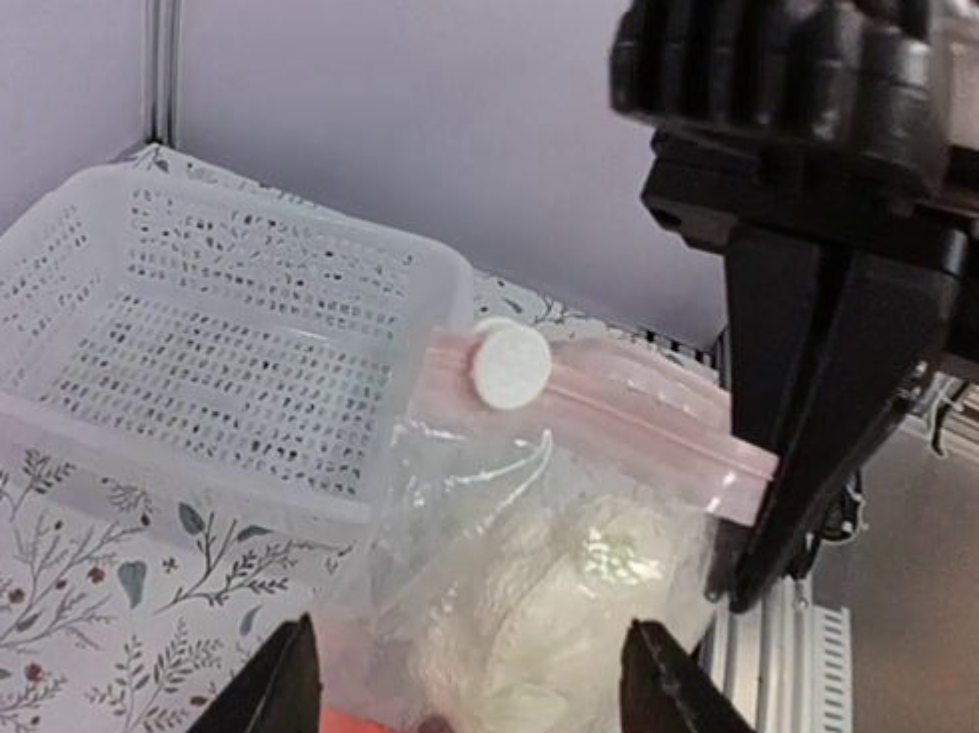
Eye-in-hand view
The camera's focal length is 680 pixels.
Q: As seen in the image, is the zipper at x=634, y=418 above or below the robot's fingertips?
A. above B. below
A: A
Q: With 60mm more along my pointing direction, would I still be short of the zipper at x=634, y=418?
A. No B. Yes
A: A
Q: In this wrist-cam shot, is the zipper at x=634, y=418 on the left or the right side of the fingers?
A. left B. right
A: B
